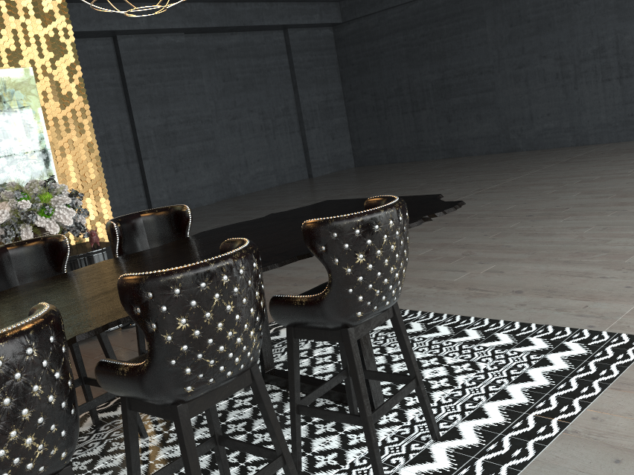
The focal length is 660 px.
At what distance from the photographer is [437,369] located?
3637mm

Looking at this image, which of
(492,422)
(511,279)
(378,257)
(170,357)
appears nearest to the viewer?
(170,357)

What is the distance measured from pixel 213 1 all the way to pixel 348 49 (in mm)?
4499

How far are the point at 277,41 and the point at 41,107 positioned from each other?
37.8 feet

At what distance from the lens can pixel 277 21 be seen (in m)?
15.5

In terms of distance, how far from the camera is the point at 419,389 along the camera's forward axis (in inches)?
112

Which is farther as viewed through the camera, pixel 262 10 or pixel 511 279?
pixel 262 10

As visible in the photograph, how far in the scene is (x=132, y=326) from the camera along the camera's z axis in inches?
219

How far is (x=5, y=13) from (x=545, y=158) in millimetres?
9924

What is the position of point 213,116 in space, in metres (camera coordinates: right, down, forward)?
(-2.39, -2.79, 15.09)

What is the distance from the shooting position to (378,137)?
57.0 feet

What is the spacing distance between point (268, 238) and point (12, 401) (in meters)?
1.81

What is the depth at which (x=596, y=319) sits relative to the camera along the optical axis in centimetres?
400

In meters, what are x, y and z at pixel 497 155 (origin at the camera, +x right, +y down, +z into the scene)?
(3.99, -1.81, 14.62)

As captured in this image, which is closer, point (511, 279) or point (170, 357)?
point (170, 357)

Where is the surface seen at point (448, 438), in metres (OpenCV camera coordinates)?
(0.57, 0.87, 2.89)

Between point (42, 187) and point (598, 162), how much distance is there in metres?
8.83

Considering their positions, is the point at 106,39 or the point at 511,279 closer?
the point at 511,279

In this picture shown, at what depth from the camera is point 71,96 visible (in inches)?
230

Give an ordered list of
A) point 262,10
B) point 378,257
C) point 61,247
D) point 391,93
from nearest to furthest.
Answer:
point 378,257 → point 61,247 → point 262,10 → point 391,93

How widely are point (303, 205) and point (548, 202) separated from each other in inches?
189

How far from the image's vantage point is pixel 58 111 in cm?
576

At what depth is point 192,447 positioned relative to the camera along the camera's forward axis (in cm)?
207
